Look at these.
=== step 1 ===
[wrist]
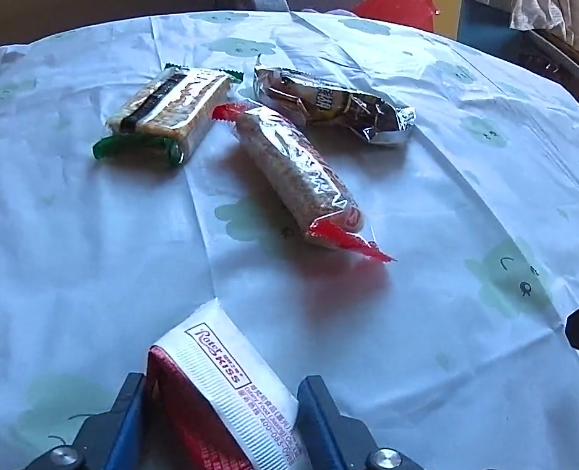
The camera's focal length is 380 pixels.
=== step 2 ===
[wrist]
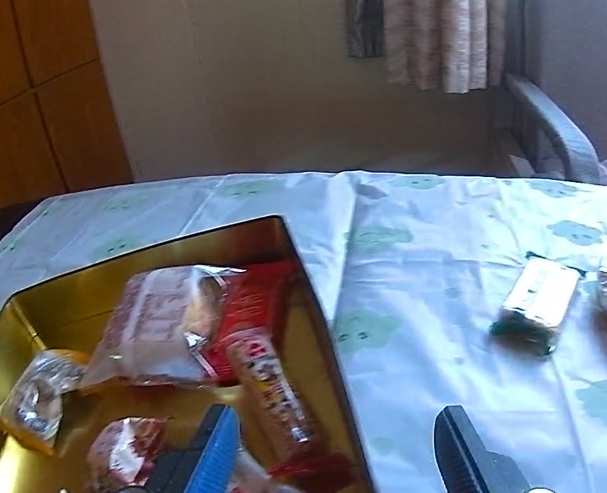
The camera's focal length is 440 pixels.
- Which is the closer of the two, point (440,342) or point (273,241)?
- point (440,342)
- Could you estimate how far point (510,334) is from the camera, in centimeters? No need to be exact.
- 29 centimetres
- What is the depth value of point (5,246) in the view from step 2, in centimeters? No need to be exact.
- 56 centimetres
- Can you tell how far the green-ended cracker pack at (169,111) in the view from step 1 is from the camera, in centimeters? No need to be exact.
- 20 centimetres
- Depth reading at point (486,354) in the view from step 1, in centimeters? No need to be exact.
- 15 centimetres
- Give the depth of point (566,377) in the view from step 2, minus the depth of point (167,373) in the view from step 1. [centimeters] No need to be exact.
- 15 centimetres
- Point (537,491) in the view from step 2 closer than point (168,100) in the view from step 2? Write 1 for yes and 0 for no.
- 1
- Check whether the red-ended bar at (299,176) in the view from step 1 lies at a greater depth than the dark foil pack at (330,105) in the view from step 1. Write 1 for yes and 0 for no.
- 0
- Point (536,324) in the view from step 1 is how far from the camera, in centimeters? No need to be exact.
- 16 centimetres
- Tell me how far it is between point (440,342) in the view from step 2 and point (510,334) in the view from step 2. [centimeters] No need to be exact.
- 5 centimetres
